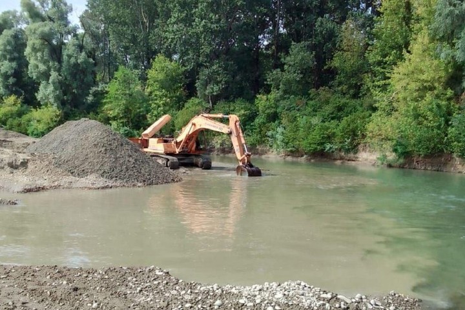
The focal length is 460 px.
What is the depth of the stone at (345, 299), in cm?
584.4
